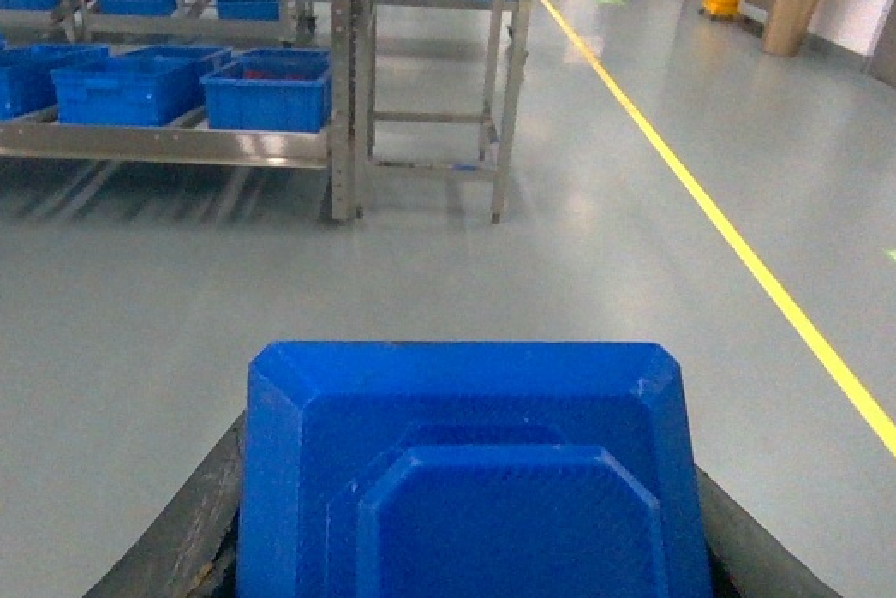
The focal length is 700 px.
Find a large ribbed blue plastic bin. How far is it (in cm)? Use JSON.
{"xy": [581, 525], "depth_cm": 6.2}
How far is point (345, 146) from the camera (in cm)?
216.4
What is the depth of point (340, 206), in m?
2.269
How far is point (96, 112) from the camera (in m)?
2.047
